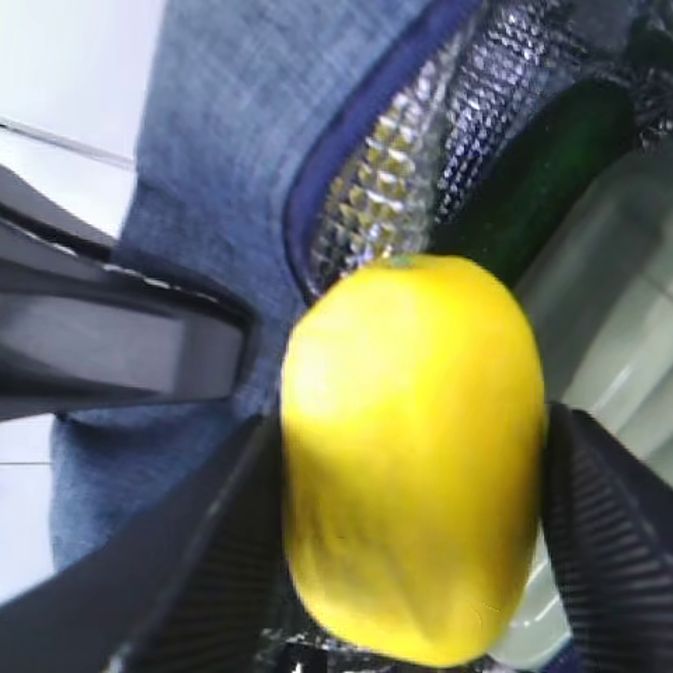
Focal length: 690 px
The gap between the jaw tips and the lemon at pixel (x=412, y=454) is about 0.02 m.
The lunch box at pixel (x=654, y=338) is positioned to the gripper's right.
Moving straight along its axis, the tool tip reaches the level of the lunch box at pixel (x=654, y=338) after 0.05 m.
